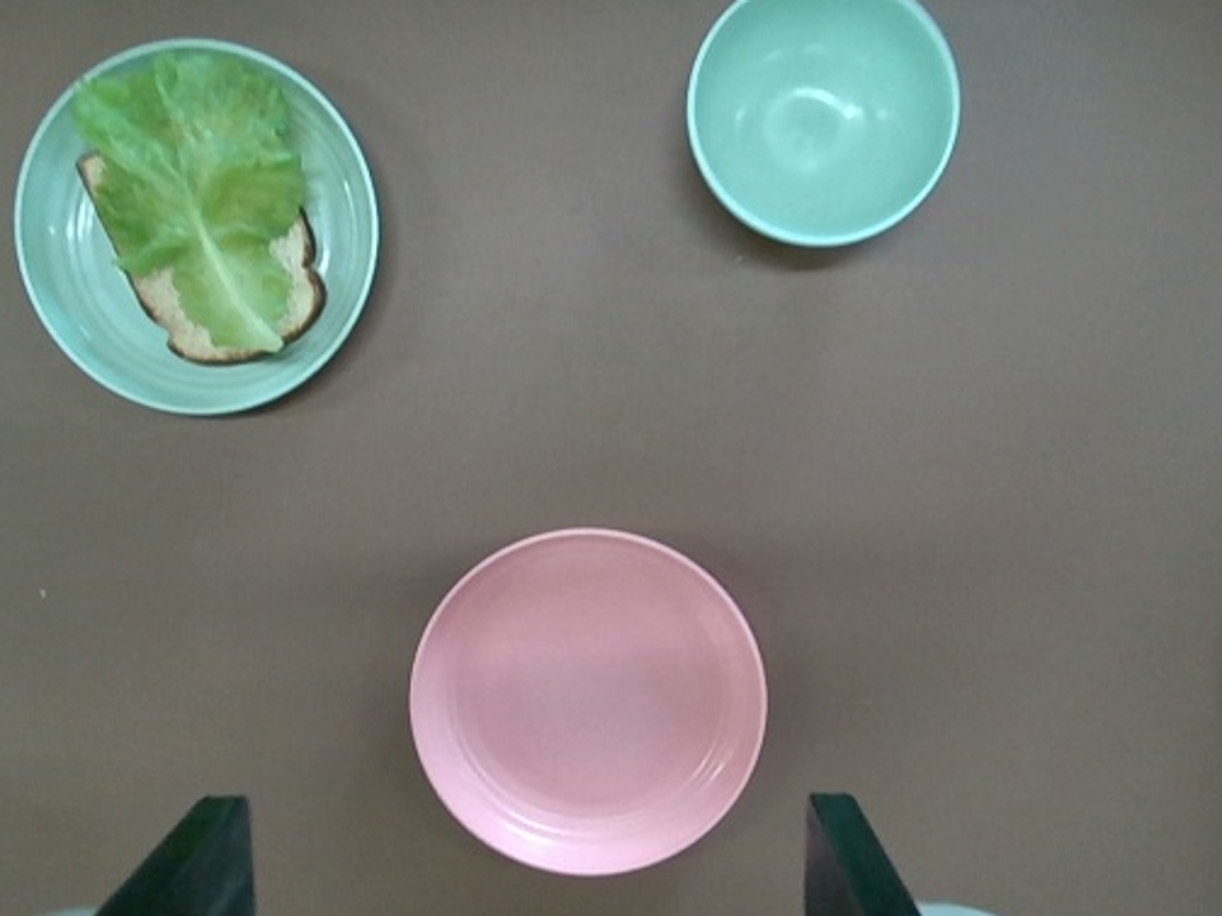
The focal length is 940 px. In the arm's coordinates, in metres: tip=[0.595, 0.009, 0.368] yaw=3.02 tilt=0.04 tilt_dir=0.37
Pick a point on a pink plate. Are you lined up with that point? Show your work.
Pink plate: pixel (589, 700)
Spot straight below the gripper: (596, 498)
Gap right in the picture ≈ -0.007 m
Gap up in the picture ≈ -0.119 m
Picture right, in the arm's axes = (cos(yaw), sin(yaw)) = (cos(3.02), sin(3.02)) = (-0.993, 0.121)
Picture up, in the arm's axes = (-sin(yaw), cos(yaw)) = (-0.121, -0.993)
Move = gap right × picture right + gap up × picture up = -0.007 × (-0.993, 0.121) + (-0.119) × (-0.121, -0.993) = (0.021, 0.117) m
New position = tip + move = (0.595, 0.009) + (0.021, 0.117) = (0.616, 0.126) m
Distance to move = √(0.021² + 0.117²) = 0.119 m
Lined up (within 0.02 m)? 0.119 ≥ 0.02, so no
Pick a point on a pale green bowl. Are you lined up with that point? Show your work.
Pale green bowl: pixel (822, 105)
Spot straight below the gripper: (596, 498)
Gap right in the picture ≈ 0.127 m
Gap up in the picture ≈ 0.212 m
Picture right, in the arm's axes = (cos(yaw), sin(yaw)) = (cos(3.02), sin(3.02)) = (-0.993, 0.121)
Picture up, in the arm's axes = (-sin(yaw), cos(yaw)) = (-0.121, -0.993)
Move = gap right × picture right + gap up × picture up = 0.127 × (-0.993, 0.121) + 0.212 × (-0.121, -0.993) = (-0.152, -0.195) m
New position = tip + move = (0.595, 0.009) + (-0.152, -0.195) = (0.443, -0.186) m
Distance to move = √((-0.152)² + (-0.195)²) = 0.247 m
Lined up (within 0.02 m)? 0.247 ≥ 0.02, so no
